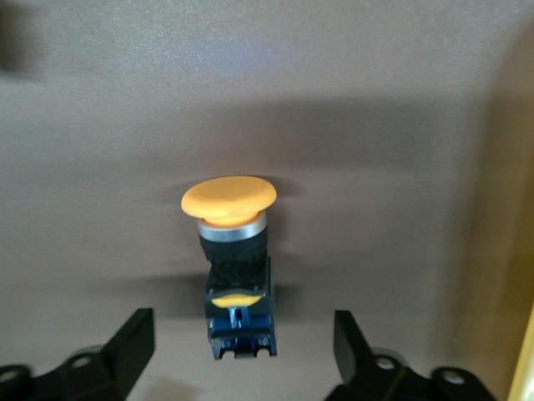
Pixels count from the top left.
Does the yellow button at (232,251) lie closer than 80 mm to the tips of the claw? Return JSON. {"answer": true}
